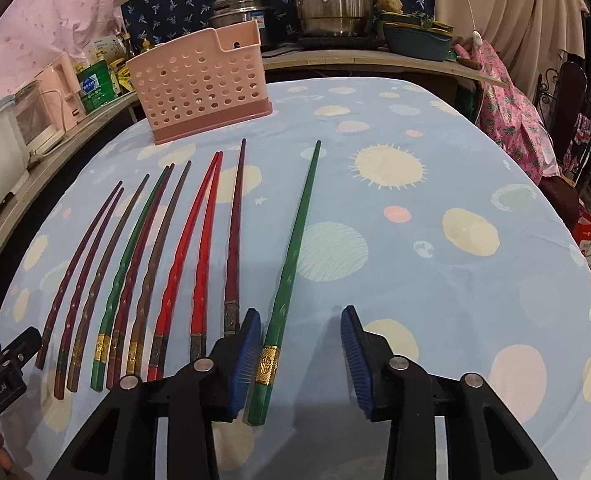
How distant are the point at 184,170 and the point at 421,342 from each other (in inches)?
10.20

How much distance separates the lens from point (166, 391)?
0.216 feet

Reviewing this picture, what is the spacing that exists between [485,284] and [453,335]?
0.043m

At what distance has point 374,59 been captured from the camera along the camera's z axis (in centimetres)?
50.7

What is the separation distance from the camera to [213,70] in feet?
0.885

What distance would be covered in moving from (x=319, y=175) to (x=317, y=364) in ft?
0.491

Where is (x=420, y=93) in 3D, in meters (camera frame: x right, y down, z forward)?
(0.220, -0.266, 0.367)

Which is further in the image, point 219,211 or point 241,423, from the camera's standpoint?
point 219,211

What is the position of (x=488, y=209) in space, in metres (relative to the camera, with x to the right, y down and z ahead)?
(0.153, -0.026, 0.162)

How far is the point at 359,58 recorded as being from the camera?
50.8cm

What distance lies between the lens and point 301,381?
0.354 feet

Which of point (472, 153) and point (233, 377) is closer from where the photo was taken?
point (233, 377)

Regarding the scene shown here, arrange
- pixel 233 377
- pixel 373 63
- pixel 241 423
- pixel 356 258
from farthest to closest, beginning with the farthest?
pixel 373 63 > pixel 356 258 > pixel 241 423 > pixel 233 377

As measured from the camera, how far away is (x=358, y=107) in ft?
1.022

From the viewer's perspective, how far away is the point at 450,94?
63.6cm

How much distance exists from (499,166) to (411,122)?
0.120 m

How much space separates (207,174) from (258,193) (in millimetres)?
67

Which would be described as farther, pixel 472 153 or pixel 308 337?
pixel 472 153

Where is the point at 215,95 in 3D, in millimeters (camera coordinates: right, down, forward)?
(-110, -198, 300)

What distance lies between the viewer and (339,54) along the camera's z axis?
56.0 centimetres

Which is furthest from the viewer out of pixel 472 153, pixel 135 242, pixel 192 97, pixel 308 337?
pixel 192 97

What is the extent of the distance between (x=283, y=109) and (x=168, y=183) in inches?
7.79

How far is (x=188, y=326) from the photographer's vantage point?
0.439 ft
